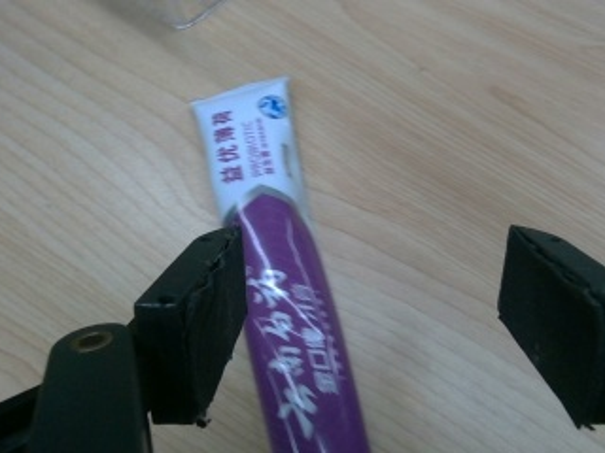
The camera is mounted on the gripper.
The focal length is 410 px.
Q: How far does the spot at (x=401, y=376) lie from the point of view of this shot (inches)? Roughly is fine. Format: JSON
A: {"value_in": 6}
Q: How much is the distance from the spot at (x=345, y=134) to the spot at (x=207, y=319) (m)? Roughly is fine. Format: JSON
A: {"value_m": 0.13}
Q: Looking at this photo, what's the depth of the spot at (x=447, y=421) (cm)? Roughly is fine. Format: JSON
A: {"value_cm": 14}
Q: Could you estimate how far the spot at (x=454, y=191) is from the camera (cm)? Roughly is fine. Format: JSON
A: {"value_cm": 18}
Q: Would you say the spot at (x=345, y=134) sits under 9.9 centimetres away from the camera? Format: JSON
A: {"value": false}
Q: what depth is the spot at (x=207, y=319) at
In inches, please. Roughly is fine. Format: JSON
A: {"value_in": 3}
